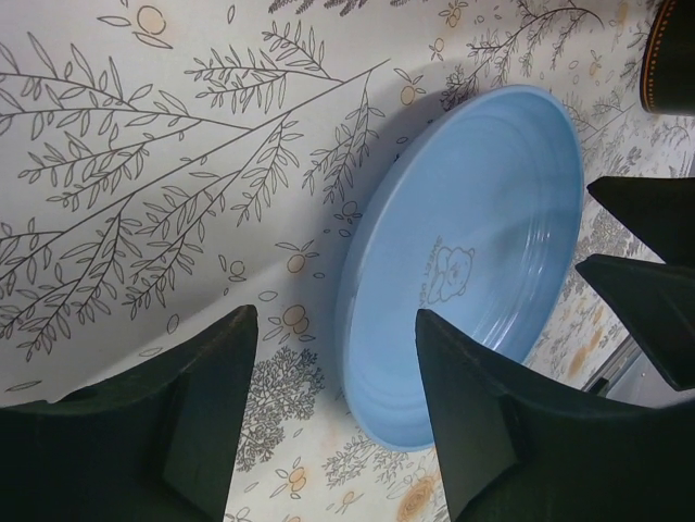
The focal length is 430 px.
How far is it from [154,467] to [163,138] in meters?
0.097

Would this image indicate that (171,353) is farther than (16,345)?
No

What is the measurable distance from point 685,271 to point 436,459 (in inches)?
8.25

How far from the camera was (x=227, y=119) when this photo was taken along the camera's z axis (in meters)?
0.140

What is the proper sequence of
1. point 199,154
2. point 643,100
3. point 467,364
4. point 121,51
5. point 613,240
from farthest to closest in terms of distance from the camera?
1. point 613,240
2. point 643,100
3. point 199,154
4. point 121,51
5. point 467,364

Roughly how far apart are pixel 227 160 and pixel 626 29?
0.999ft

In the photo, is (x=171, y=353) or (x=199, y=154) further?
(x=199, y=154)

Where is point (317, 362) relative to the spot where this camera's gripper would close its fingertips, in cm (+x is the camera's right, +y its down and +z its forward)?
(-0.9, 2.9, 5.5)

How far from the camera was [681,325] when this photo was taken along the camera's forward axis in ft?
0.675

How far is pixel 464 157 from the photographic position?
0.220 metres

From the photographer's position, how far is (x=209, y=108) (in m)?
0.135

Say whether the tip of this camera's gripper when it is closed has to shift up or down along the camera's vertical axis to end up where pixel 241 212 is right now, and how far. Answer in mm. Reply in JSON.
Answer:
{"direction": "up", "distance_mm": 37}

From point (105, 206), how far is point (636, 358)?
2.485ft

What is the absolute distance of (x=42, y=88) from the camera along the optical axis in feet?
0.353

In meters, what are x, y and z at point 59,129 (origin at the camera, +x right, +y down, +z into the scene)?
(-0.075, -0.036, 0.112)

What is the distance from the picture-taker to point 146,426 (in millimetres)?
66

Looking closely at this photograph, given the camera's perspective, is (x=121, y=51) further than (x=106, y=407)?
Yes

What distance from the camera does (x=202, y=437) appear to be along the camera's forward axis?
0.092m

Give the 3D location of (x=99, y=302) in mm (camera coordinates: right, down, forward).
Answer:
(-76, 12, 133)

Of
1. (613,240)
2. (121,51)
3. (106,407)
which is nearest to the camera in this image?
(106,407)

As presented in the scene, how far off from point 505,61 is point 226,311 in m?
0.188

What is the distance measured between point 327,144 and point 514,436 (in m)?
0.130

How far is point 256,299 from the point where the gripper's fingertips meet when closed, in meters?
0.038

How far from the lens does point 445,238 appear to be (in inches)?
9.05

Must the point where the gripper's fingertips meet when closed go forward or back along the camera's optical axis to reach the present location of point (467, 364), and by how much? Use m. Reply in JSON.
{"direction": "back", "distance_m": 0.057}

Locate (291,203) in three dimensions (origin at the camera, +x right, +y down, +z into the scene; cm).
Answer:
(-1.8, -2.4, 16.6)

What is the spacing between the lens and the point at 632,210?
10.76 inches
